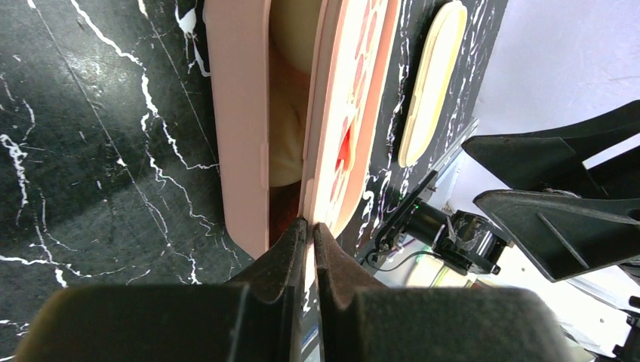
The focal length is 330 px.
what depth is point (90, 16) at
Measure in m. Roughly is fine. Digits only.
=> 0.11
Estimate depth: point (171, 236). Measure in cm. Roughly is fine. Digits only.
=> 18
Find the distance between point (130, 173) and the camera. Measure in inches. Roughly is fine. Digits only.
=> 6
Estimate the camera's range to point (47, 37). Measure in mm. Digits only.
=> 103
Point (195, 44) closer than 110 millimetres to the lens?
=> no
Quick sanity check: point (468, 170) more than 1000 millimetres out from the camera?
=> no
